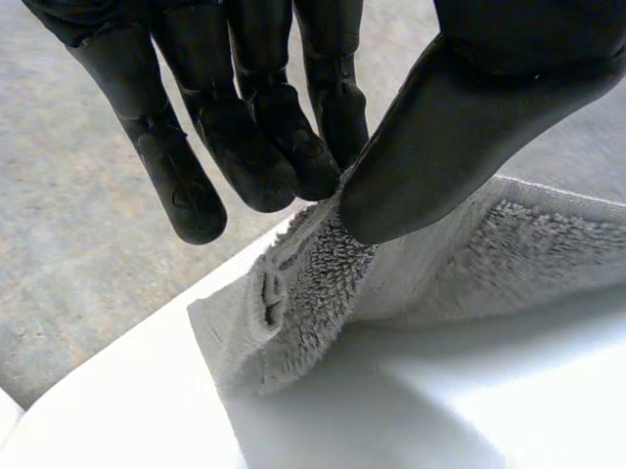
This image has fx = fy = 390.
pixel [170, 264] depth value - 562 mm
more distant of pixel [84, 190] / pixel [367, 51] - Pixel [367, 51]
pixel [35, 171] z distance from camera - 488 mm
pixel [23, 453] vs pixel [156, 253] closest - Pixel [23, 453]
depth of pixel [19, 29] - 470 mm
